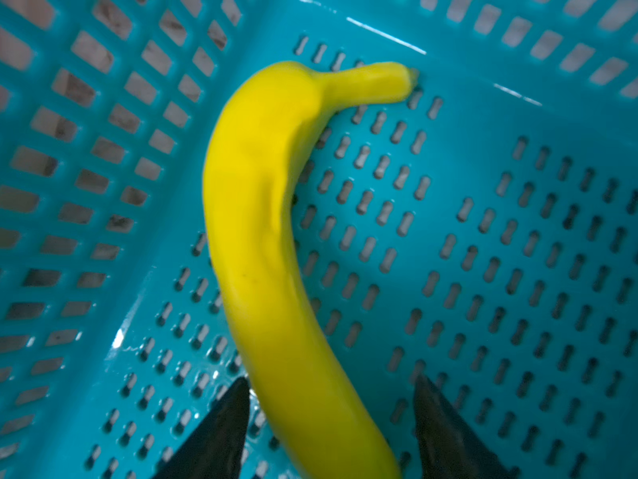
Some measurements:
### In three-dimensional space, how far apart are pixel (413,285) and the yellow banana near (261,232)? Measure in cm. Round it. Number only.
6

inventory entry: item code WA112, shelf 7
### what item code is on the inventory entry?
the item code is WA112.

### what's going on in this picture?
a yellow banana is lying in a teal plastic basket full of small slots, with two dark gripper fingers at the bottom edge.

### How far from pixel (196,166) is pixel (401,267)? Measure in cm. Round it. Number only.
9

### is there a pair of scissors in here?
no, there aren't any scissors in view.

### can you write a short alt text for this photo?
a banana in a perforated teal basket, seen from above a gripper.

